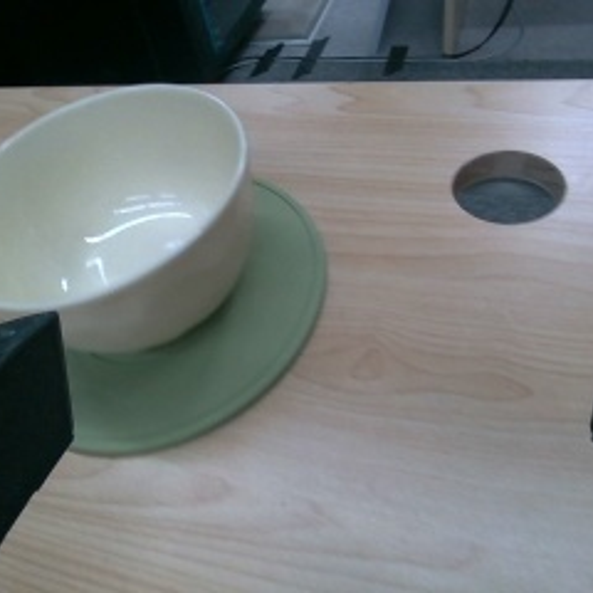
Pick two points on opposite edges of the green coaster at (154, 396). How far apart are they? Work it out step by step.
Physical span ≈ 13.5 cm
Edge pixels: (78, 450), (317, 236)
Span in the image = √((317 - 78)² + (450 - 236)²) = 321 px
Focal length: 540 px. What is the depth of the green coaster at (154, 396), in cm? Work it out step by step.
Distance from the camera = focal length · physical span / span in the image = 540 · 13.5 / 321 = 22.7 cm
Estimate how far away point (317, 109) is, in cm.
31.6
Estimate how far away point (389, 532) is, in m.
0.171
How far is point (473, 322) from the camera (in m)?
0.209
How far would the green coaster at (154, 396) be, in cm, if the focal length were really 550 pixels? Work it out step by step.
Distance from the camera = focal length · physical span / span in the image = 550 · 13.5 / 321 = 23.1 cm
